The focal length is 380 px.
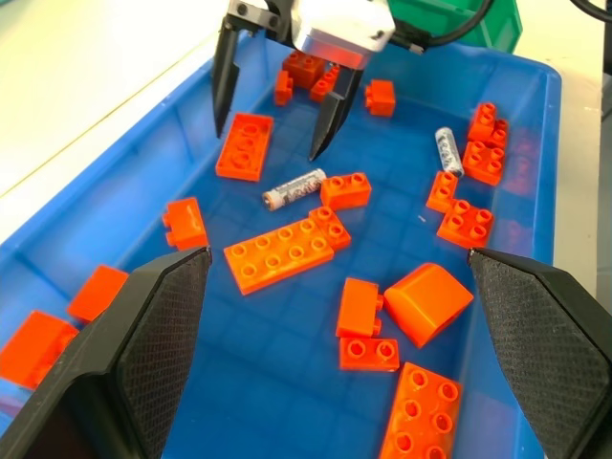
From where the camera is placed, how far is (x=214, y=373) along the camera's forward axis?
0.628 feet

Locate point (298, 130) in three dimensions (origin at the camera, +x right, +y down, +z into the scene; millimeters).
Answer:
(-5, -81, 300)

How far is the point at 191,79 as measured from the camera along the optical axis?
0.782 feet

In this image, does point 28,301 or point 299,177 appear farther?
point 299,177

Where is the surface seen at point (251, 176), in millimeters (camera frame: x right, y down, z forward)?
(-37, -39, 263)

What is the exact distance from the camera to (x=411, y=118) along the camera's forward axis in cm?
31.6

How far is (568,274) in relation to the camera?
0.072 meters

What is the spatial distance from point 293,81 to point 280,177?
110 mm

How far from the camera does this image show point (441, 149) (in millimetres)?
284

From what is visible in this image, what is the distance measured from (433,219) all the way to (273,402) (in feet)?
0.509

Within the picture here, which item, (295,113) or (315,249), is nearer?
(315,249)

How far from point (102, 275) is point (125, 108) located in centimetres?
15.6

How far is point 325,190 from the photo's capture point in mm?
249

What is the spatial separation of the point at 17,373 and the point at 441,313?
0.637ft

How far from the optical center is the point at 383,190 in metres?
0.268

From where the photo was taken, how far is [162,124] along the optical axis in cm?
22.2

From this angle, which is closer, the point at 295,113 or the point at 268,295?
the point at 268,295

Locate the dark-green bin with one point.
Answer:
(460, 18)
